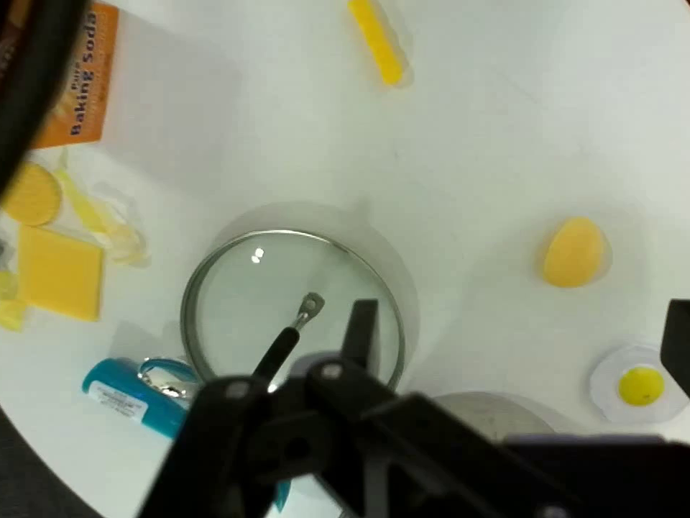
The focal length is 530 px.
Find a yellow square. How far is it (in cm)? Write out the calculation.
Pixel: (61, 274)
Edge pixels: (18, 261), (100, 285)
Span in the image = √((100 − 18)² + (285 − 261)²) = 85 px
True span ≈ 6.6 cm
Depth = focal length × true span / span in the image = 530 × 6.6 / 85 = 41.2 cm
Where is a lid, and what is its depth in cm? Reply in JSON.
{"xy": [243, 302], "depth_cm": 39.7}
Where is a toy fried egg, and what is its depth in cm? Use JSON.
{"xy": [639, 388], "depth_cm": 37.8}
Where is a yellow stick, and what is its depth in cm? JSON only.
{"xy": [376, 42], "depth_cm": 32.5}
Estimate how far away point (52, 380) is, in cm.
43.9
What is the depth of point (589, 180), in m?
0.346
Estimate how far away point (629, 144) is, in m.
0.338
